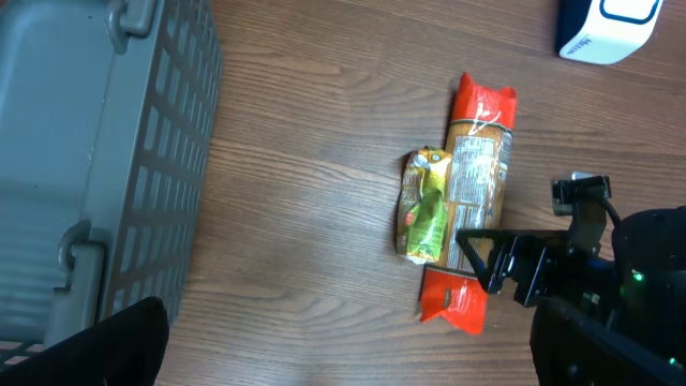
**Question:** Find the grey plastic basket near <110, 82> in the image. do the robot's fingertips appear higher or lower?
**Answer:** lower

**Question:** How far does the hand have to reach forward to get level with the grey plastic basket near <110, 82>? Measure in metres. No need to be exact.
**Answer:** roughly 0.11 metres

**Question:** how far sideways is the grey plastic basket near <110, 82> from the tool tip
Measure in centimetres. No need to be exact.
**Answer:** left 12 centimetres

